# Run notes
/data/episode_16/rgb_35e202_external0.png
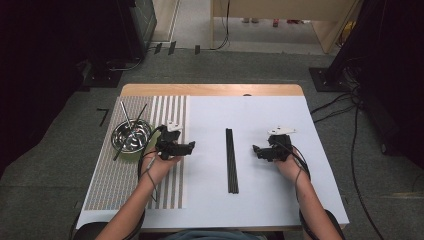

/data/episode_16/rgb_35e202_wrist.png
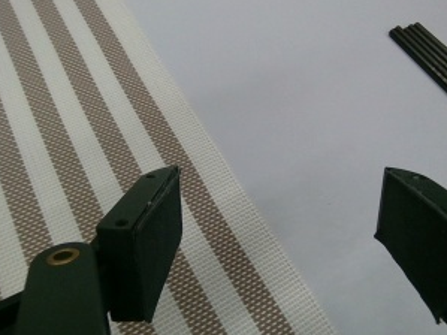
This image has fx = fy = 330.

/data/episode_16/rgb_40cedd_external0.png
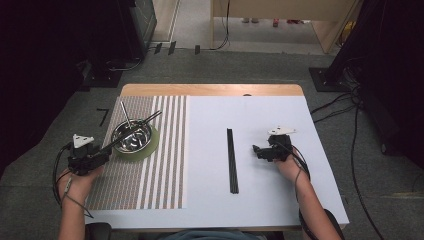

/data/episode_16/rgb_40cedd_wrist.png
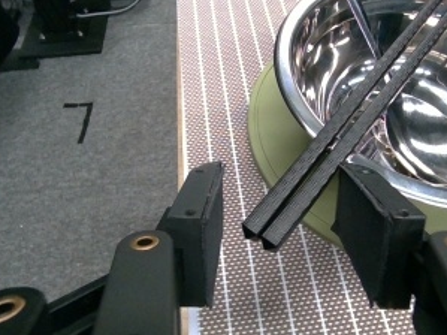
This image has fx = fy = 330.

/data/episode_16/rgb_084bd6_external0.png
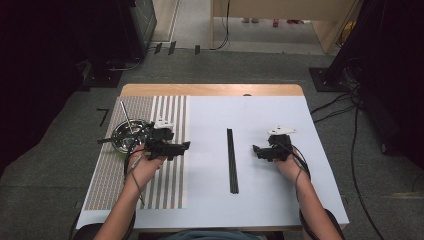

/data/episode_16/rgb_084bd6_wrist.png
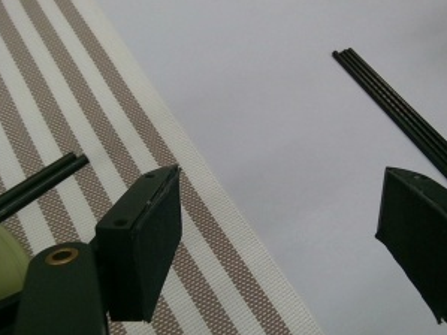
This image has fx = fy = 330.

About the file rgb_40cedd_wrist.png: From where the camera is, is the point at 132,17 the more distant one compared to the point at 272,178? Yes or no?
Yes.

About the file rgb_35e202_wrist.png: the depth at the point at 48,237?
14.4 cm.

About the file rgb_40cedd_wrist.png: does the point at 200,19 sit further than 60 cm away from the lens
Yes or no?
No.

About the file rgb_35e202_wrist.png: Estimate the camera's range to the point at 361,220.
14.6 cm.

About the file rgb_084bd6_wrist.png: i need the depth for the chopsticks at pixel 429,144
22.4 cm.

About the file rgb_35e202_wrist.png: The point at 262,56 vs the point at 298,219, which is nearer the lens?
The point at 298,219.

